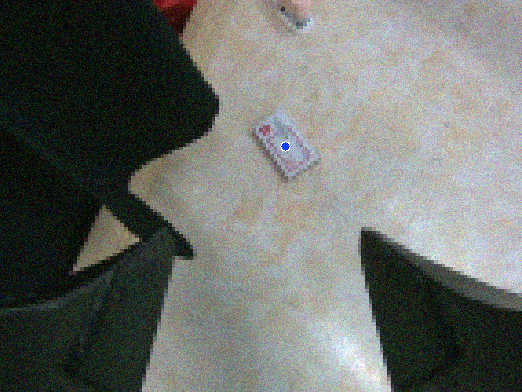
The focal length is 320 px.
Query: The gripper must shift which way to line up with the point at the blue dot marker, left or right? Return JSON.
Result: {"estimate": "right"}
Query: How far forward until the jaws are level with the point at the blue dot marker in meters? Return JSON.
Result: {"estimate_m": 0.168}
